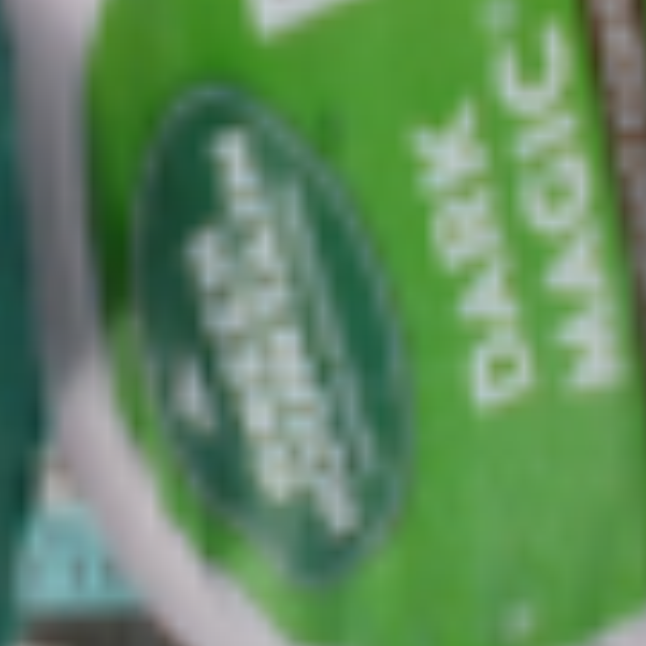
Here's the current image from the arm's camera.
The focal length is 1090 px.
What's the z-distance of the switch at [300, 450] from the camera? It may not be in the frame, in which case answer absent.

absent

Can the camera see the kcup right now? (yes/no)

yes

